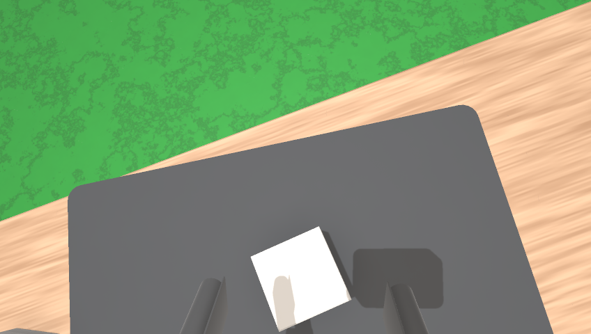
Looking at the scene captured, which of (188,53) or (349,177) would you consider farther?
(188,53)

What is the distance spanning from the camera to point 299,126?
1.205 ft

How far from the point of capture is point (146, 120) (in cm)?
144.1

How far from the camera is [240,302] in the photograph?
0.331 metres

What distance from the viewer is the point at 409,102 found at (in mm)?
361

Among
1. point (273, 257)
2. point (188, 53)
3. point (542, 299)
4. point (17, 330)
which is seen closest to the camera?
point (273, 257)

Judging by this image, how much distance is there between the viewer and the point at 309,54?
143.4cm

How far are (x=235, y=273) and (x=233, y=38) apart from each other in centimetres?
134.7

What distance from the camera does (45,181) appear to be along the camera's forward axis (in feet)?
4.666

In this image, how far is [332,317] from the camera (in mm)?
320

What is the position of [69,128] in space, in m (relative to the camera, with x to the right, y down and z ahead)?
(-0.971, -0.166, 1.470)

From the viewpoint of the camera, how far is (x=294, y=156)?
36.0cm

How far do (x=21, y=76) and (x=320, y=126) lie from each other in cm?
178.6

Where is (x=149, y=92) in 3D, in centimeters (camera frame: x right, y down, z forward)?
(-62.8, -32.2, 147.1)

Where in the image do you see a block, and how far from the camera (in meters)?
(300,278), 0.272 meters

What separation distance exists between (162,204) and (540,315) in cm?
37.4

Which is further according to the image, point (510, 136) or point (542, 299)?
point (510, 136)

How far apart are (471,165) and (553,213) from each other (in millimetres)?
83
